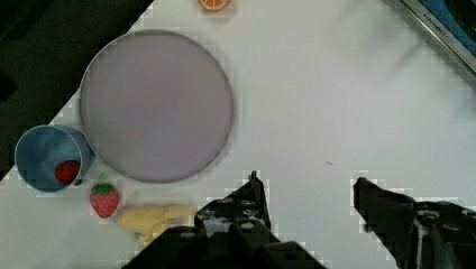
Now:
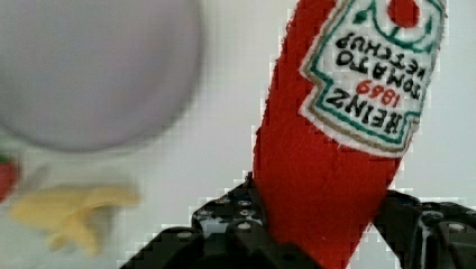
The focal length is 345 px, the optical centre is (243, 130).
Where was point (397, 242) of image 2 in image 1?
on the gripper
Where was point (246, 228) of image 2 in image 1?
on the gripper
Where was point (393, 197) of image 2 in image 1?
on the gripper
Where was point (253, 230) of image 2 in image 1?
on the gripper
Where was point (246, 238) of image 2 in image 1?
on the gripper
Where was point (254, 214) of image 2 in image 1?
on the gripper
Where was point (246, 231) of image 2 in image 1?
on the gripper
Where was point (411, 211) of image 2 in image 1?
on the gripper
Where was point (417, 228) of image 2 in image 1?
on the gripper
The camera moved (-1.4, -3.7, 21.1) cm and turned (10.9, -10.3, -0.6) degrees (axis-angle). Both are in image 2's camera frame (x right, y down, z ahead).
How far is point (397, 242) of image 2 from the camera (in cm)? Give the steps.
Match in image 1: it moves with the camera, so can't triangulate
Estimated depth: about 13.6 cm
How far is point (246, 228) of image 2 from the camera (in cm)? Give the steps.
Match in image 1: it moves with the camera, so can't triangulate
Estimated depth: about 10.8 cm
